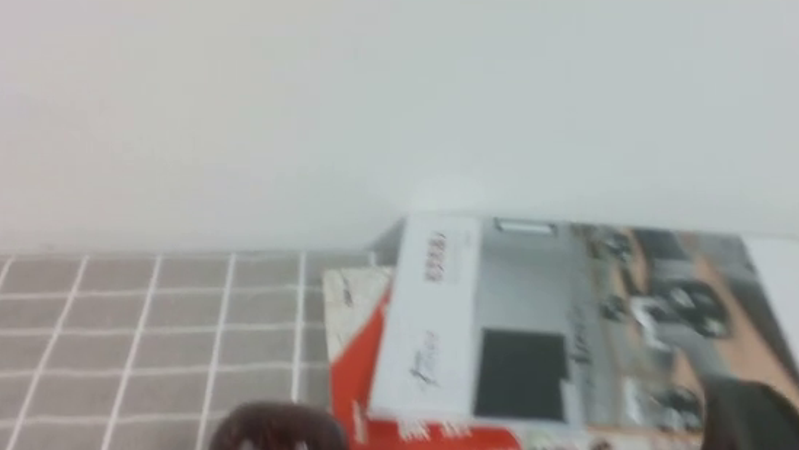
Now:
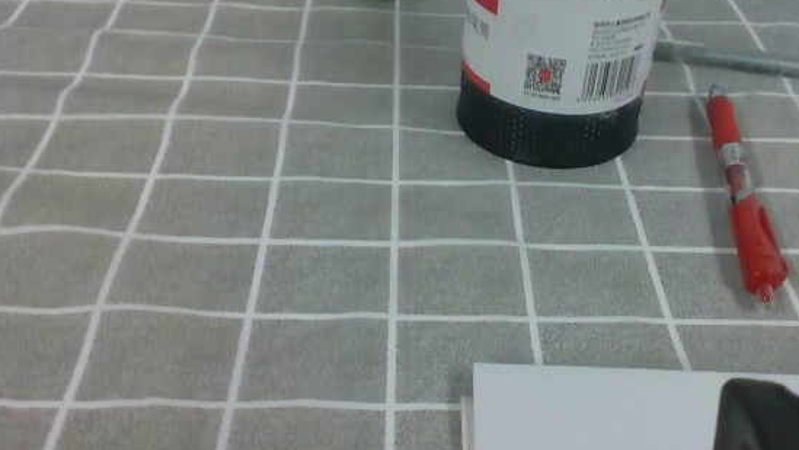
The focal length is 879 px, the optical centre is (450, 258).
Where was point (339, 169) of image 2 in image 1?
out of view
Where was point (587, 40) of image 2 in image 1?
out of view
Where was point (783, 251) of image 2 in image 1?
out of view
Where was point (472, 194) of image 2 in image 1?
out of view
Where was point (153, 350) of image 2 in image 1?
out of view
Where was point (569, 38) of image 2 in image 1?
out of view
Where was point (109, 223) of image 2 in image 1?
out of view
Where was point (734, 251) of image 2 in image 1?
out of view
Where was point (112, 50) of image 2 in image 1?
out of view
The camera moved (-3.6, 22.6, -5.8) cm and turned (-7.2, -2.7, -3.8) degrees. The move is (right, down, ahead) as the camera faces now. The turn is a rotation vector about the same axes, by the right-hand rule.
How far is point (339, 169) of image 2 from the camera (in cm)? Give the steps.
In image 1: out of view, so can't triangulate
Depth ≈ 36.6 cm
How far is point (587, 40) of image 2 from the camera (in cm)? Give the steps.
In image 1: out of view, so can't triangulate
Depth ≈ 33.7 cm
